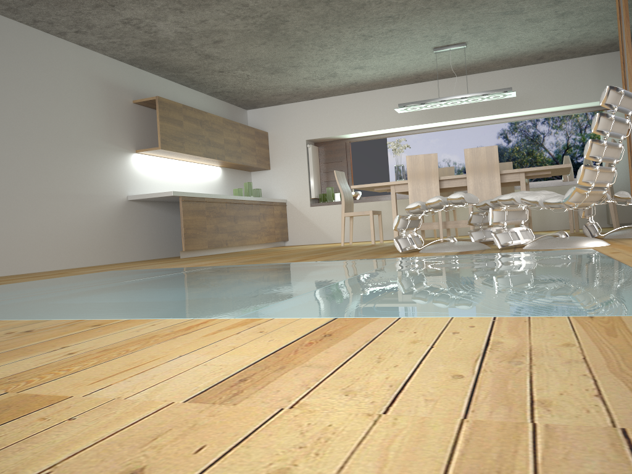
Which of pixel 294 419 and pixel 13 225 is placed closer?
pixel 294 419

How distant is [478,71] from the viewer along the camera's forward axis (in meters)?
8.20

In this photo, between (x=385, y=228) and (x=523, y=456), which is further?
(x=385, y=228)

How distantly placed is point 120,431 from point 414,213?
3740 mm

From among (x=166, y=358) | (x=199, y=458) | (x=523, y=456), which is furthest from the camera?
(x=166, y=358)

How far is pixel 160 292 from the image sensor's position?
2.33 meters

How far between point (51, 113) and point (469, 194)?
4257mm

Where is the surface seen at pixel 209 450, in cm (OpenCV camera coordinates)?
(-11, 24, 56)

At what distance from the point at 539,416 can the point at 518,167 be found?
852cm

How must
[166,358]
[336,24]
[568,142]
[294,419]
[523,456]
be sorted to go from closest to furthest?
[523,456]
[294,419]
[166,358]
[336,24]
[568,142]

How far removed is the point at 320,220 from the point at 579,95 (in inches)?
171

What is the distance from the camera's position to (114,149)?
6477 millimetres

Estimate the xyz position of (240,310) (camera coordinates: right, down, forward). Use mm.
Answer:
(-223, 264, 1613)

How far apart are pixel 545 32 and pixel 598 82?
165 centimetres

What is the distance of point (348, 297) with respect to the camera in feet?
5.74

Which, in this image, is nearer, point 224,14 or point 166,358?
point 166,358

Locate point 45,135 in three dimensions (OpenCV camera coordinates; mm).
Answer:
(-2743, -863, 5545)

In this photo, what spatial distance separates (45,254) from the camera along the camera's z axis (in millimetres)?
5449

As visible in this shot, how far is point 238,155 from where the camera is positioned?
853 centimetres

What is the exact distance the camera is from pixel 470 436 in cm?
55

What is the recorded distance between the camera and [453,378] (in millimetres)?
765

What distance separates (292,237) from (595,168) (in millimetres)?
6430

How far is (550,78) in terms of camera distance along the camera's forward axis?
7962 mm
